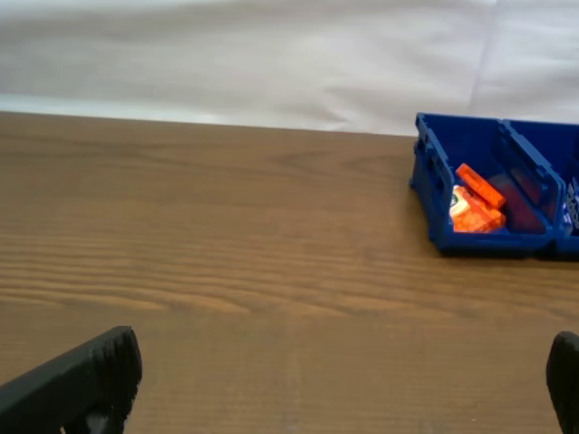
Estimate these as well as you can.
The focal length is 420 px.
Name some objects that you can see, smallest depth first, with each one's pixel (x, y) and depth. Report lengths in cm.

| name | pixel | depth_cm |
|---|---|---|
| blue plastic bin | [530, 185] | 39.5 |
| orange snack package | [468, 213] | 40.5 |
| orange snack package | [479, 185] | 43.4 |

